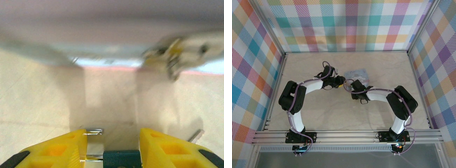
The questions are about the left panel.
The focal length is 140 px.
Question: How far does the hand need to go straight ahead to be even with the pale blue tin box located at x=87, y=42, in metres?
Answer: 0.036

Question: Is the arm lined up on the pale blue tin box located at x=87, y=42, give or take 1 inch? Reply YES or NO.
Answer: NO

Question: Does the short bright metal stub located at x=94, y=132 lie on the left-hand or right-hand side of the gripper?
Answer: left

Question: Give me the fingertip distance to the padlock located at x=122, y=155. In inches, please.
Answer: 0.5

